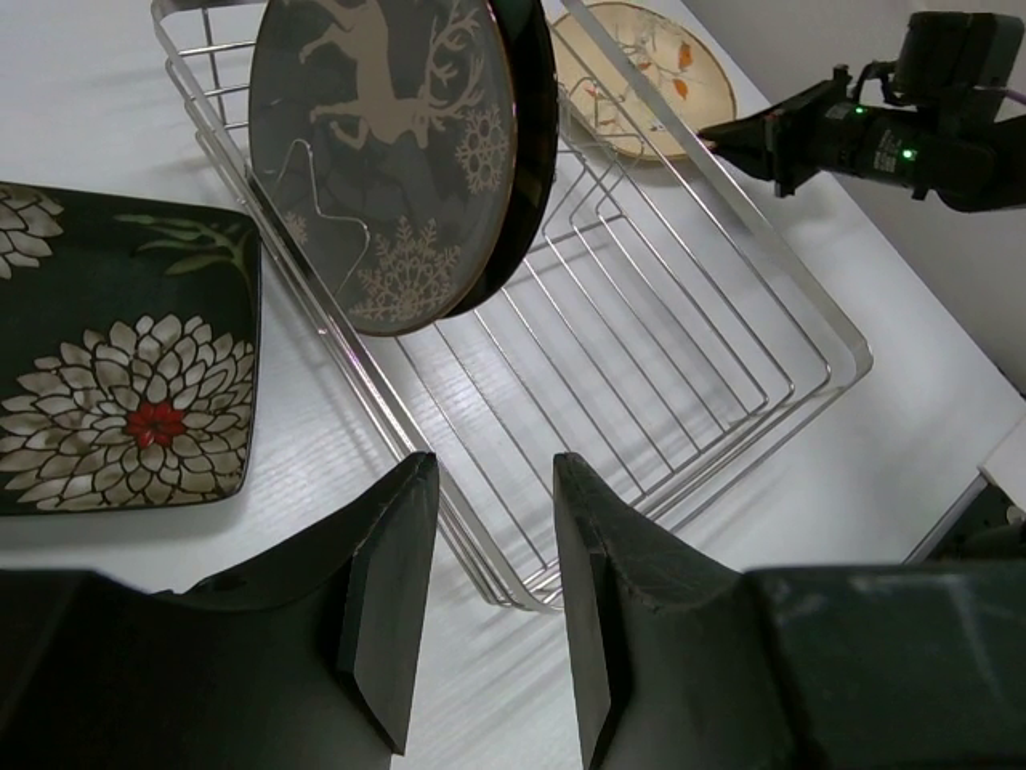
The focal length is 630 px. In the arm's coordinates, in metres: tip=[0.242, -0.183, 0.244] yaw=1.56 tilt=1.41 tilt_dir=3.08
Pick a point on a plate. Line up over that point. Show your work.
Plate: at (130, 321)
Going straight down, the gripper lands at: (370, 624)
Gap right in the image ≈ -0.159 m
Gap up in the image ≈ 0.157 m
Image right, in the arm's axes = (cos(yaw), sin(yaw)) = (cos(1.56), sin(1.56)) = (0.011, 1.000)
Image up, in the arm's axes = (-sin(yaw), cos(yaw)) = (-1.000, 0.011)
Move = gap right × image right + gap up × image up = -0.159 × (0.011, 1.000) + 0.157 × (-1.000, 0.011) = (-0.159, -0.157) m
Goal = tip + move = (0.242, -0.183) + (-0.159, -0.157) = (0.083, -0.340) m
Distance to move = √((-0.159)² + (-0.157)²) = 0.223 m
Lined up before moving (within 0.02 m)? 0.223 ≥ 0.02, so no
